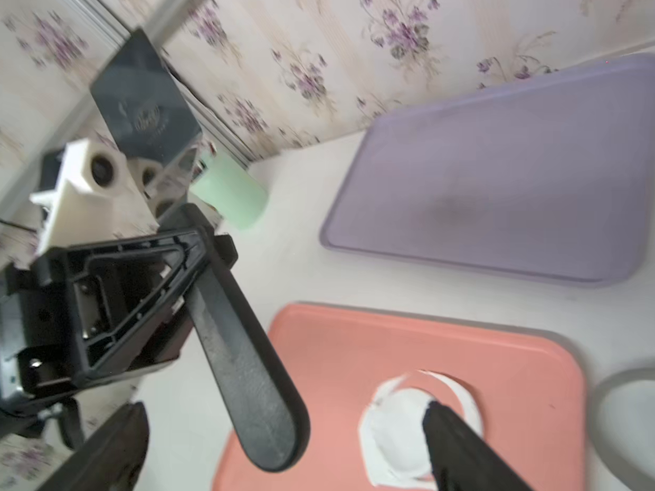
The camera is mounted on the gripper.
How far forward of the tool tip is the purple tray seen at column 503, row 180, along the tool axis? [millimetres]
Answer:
342
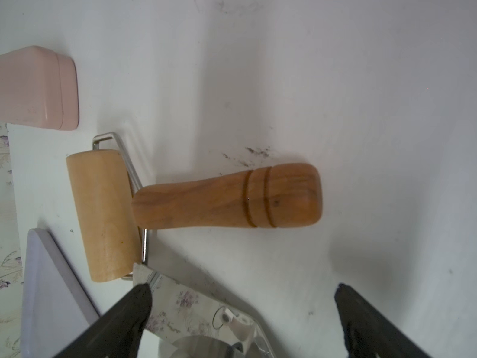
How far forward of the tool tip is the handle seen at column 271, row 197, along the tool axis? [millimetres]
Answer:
18
